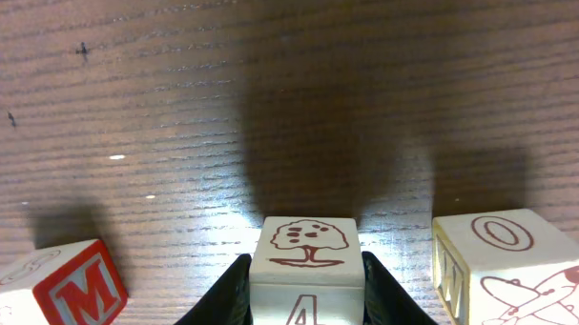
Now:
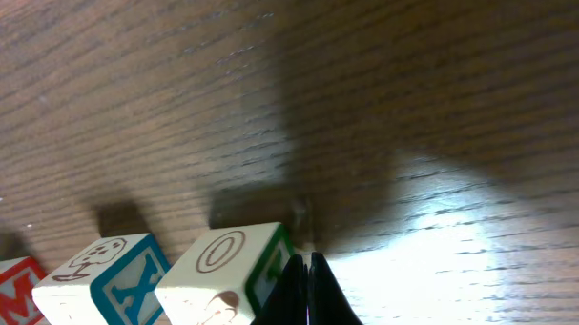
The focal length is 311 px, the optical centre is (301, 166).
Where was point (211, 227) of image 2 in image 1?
[437, 213]
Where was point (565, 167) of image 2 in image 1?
out of view
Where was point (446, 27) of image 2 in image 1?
out of view
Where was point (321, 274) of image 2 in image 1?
on the gripper
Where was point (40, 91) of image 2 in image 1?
[283, 30]
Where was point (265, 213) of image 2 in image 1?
[510, 202]
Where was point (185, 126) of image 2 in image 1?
[465, 101]
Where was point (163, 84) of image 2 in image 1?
[462, 54]
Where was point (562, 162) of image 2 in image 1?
out of view
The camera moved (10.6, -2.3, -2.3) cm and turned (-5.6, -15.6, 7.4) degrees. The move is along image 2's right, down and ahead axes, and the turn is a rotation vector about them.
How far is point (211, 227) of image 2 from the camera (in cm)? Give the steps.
Match in image 1: (437, 213)
Lens distortion: small
With the camera's turn undone = (437, 213) rotated by (5.6, 15.6, -7.4) degrees = (557, 161)
Disparity in x = 557 - 211 = 346 px
Pixels from centre = 557 - 301 = 256 px
Depth = (focal length * move right - pixels from centre * move ahead) / disparity = (311 * 10.6 - 256 * (-2.3)) / 346 = (3296.6 - (-588.8)) / 346 = 3885.4 / 346 = 11.2 cm
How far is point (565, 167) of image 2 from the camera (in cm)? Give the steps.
Match in image 1: out of view, so can't triangulate
Estimated depth: about 7.2 cm
